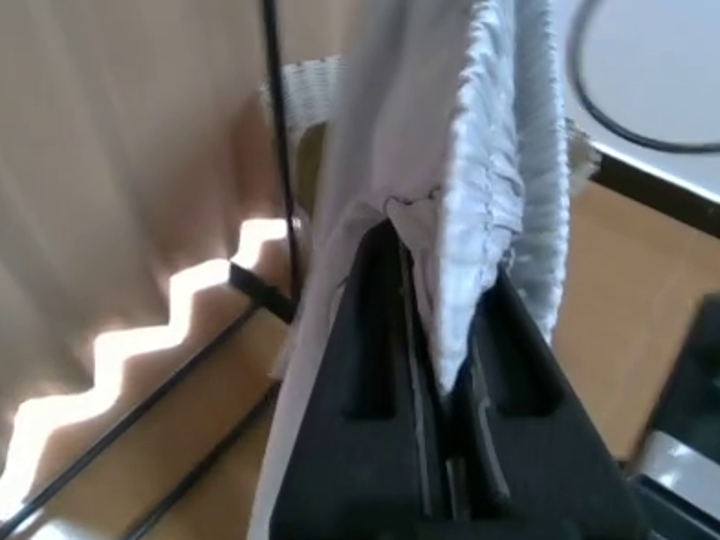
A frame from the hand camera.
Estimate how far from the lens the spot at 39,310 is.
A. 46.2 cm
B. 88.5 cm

B

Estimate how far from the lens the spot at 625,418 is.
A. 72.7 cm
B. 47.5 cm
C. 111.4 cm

C

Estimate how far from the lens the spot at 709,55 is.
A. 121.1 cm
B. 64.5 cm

A

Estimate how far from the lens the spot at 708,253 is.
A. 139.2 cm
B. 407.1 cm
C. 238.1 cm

A

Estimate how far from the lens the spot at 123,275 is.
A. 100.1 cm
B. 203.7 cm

A

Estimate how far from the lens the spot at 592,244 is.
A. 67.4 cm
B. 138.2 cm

B

